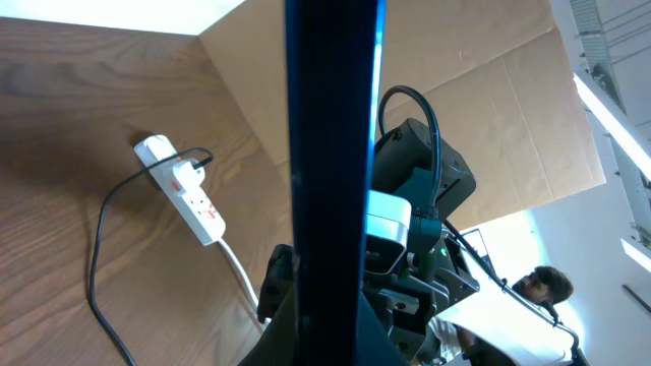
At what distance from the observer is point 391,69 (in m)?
0.796

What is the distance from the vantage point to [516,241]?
3.632m

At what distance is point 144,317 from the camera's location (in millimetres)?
428

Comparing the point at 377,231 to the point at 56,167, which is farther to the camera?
the point at 56,167

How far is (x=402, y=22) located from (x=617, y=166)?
368.3 cm

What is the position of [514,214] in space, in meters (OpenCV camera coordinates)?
(0.498, 0.081, 0.878)

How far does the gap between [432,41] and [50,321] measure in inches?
32.21

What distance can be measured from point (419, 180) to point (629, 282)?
188.19 inches

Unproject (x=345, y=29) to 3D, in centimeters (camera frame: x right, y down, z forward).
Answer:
(0.2, -1.9, 4.1)

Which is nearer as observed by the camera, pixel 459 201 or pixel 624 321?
pixel 459 201

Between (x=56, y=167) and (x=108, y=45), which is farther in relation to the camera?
(x=108, y=45)

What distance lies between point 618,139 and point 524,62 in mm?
3192

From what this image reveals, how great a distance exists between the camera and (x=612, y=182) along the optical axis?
3.301 meters

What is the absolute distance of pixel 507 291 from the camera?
0.330 meters

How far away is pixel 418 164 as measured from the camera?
22.4cm

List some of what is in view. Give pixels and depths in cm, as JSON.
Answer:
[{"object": "socket", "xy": [193, 198], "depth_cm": 56.5}]

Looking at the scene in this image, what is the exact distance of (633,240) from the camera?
3428 millimetres

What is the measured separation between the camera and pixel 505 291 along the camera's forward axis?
1.067 ft
